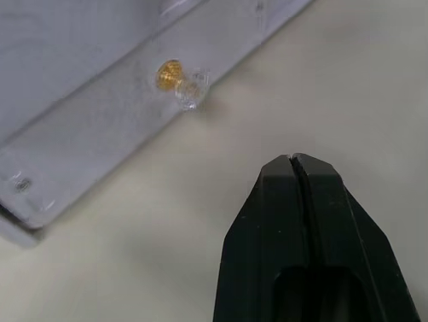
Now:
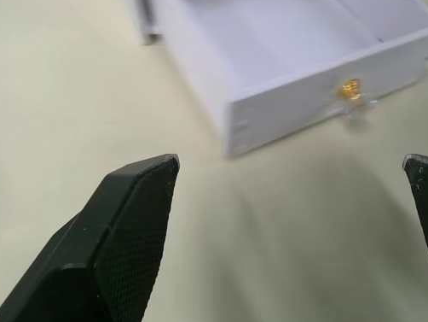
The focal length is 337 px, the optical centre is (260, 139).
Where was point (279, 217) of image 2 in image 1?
out of view
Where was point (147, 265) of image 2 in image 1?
on the gripper
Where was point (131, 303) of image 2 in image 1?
on the gripper
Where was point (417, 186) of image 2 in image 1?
on the gripper
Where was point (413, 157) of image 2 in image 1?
on the gripper
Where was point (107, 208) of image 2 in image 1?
on the gripper
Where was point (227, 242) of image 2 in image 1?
out of view
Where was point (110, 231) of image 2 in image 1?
on the gripper
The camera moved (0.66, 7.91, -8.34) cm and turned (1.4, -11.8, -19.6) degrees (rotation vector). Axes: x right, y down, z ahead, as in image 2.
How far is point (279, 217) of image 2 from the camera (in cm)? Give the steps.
In image 1: out of view, so can't triangulate
Depth ≈ 17.0 cm
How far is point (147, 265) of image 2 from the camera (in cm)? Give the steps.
In image 1: it moves with the camera, so can't triangulate
Depth ≈ 7.5 cm
